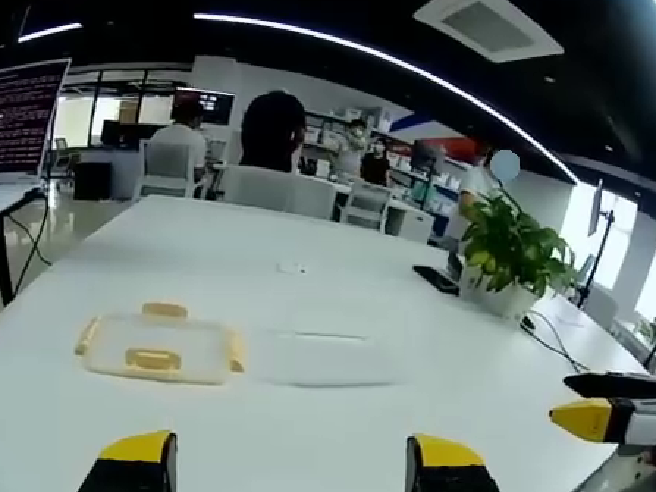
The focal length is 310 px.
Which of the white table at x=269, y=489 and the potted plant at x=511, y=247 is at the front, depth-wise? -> the white table
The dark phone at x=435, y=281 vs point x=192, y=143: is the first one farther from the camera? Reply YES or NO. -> NO
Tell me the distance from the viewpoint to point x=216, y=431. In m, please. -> 0.232 metres
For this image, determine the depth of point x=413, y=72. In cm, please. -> 389.1 centimetres
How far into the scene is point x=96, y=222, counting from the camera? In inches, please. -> 111.5 inches
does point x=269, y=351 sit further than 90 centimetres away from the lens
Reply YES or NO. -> NO
